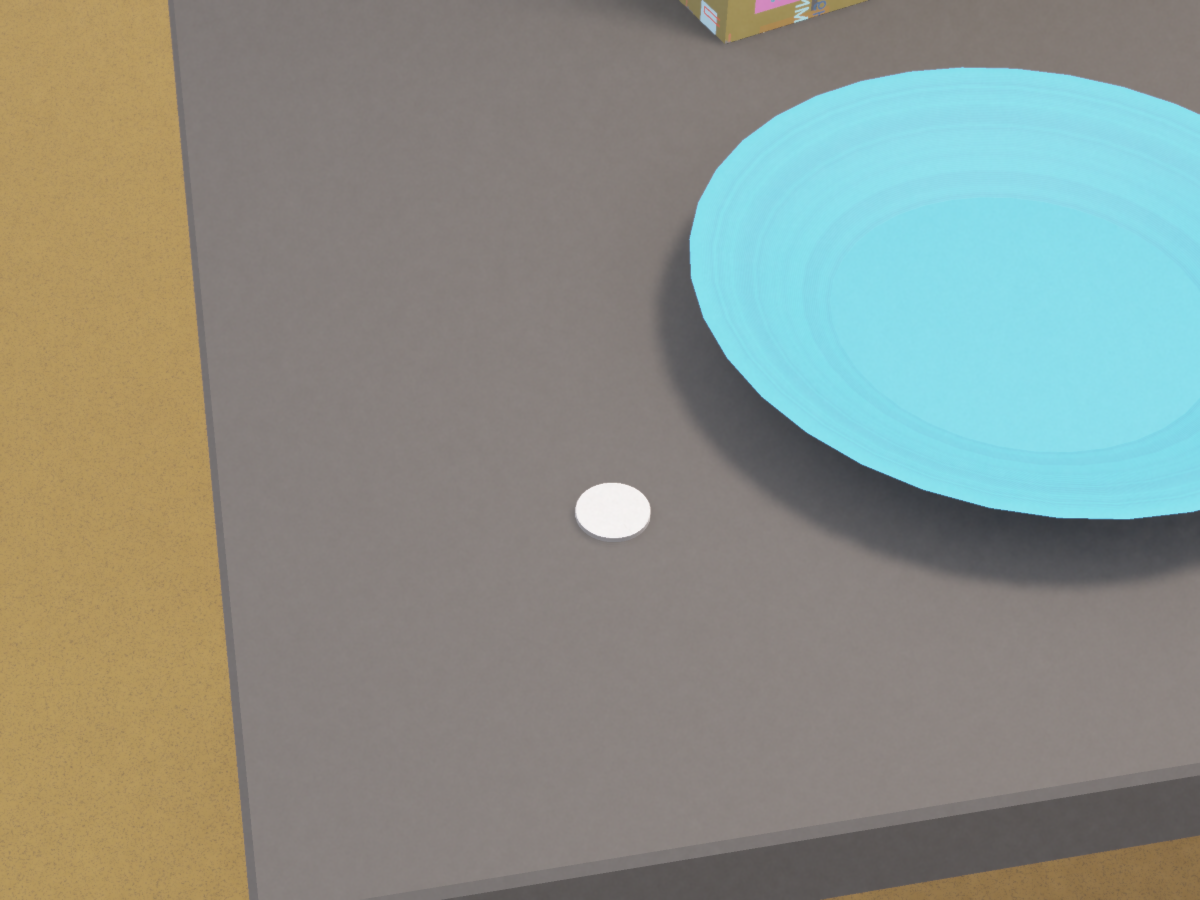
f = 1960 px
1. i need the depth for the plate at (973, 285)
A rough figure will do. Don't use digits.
Five hundred fifty-three millimetres.
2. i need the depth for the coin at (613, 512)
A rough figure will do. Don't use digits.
Four hundred ninety-one millimetres.
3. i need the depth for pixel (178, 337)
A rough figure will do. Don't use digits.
One thousand seven hundred sixty-eight millimetres.
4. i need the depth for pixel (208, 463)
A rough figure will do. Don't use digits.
One thousand six hundred fifty-eight millimetres.
